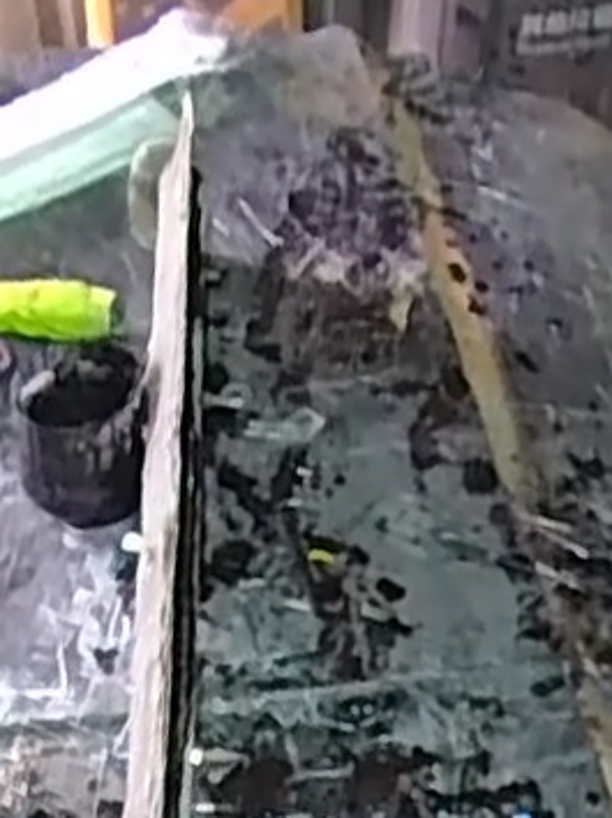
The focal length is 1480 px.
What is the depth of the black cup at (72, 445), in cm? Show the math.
Edge pixels: (79, 344), (79, 528)
Physical span: about 10.1 cm
Apparent span = 528 - 344 = 184 px
Distance from the camera = focal length * physical span / apparent span = 1480 * 10.1 / 184 = 81.2 cm
